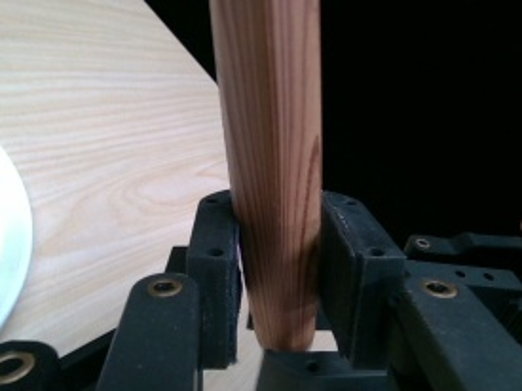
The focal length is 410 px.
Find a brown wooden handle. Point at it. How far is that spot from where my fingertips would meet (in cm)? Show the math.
Where the fingertips would meet: at (287, 235), depth ≈ 11.2 cm
Brown wooden handle: at (266, 31), depth ≈ 7.2 cm
Forward = object depth − fingertip depth = 7.2 − 11.2 = -4.0 cm
Right of the fingertips ≈ -0.7 cm
Down from the fingertips ≈ -3.7 cm
Distance = √(forward² + right² + down²) = √((-4.0)² + (-0.7)² + (-3.7)²) = 5.5 cm
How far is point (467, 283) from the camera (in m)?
0.133
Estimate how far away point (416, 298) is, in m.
0.071
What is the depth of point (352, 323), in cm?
8.3
